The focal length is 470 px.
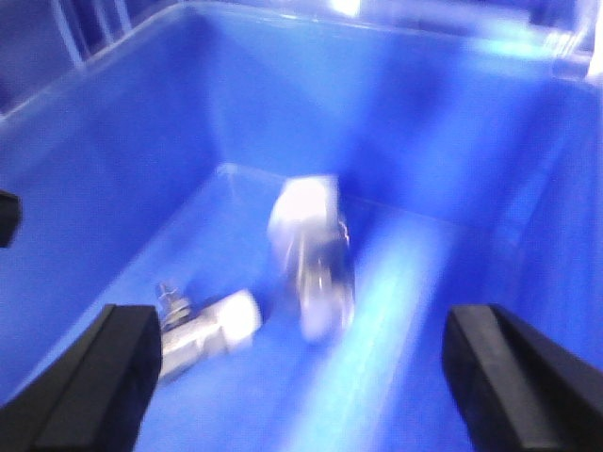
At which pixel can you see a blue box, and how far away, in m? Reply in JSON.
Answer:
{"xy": [114, 152], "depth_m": 0.341}

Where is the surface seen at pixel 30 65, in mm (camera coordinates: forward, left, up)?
(429, 247, 134)

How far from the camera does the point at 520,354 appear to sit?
8.9cm

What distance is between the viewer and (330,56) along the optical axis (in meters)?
0.351

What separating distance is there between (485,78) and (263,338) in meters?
0.237

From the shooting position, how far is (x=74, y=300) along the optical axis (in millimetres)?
345

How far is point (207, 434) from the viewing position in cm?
29.7

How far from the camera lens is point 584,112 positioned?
29.1 cm

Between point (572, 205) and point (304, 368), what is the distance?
0.197m

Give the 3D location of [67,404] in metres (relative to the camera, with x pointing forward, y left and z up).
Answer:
(0.074, 0.037, -0.031)

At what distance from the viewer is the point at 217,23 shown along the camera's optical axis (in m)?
0.368

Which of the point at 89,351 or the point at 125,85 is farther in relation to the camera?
the point at 125,85

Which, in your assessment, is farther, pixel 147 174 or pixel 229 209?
pixel 229 209

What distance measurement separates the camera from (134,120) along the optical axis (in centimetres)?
35.1

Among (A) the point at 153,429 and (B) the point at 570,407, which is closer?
(B) the point at 570,407

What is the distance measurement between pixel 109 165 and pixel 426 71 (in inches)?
9.27

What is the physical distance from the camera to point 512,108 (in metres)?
0.317

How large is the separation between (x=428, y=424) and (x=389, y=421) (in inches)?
0.93
